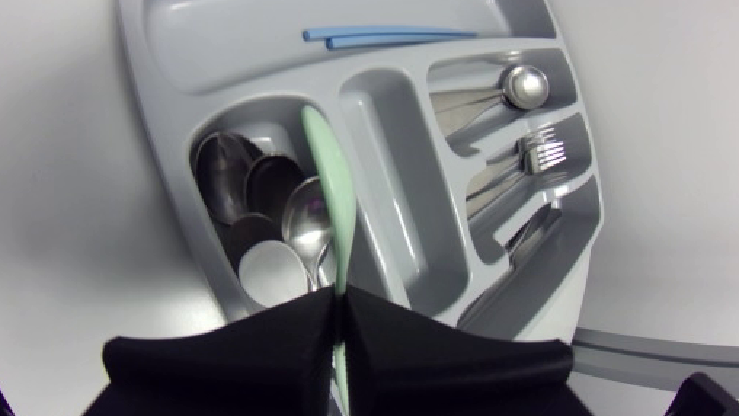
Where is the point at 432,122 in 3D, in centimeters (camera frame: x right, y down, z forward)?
(3.2, -4.2, 15.9)

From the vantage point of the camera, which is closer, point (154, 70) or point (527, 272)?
point (154, 70)

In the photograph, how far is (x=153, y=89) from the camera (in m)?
0.097

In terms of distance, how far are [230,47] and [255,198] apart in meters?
0.083

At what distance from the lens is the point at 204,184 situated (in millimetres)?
115

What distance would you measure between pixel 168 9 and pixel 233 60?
0.153ft

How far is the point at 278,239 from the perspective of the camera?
0.433 ft

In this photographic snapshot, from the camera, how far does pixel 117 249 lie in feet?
0.372

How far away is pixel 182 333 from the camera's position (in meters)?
0.129

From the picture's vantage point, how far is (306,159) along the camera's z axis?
152mm

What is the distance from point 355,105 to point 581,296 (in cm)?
45.0

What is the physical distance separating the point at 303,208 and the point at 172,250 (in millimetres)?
64

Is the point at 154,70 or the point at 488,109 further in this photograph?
the point at 488,109

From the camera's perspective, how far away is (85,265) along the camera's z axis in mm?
104

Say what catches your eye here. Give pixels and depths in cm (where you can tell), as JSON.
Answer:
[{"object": "spoons", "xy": [272, 214], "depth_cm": 13.1}, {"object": "organizer", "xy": [184, 21], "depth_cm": 12.7}, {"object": "mint green utensil", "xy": [329, 179]}]

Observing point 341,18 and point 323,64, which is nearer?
point 323,64

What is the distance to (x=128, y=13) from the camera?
0.088 m

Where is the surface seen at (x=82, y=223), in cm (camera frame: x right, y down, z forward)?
(-12.4, 0.7, 10.4)
